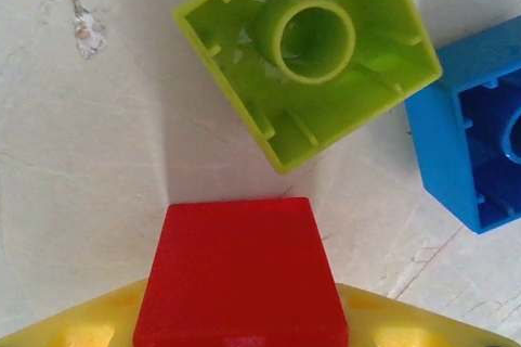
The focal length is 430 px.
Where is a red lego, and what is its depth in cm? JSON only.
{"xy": [242, 323], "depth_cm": 6.4}
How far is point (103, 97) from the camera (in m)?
0.085
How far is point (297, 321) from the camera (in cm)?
6.3
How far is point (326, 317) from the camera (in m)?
0.064
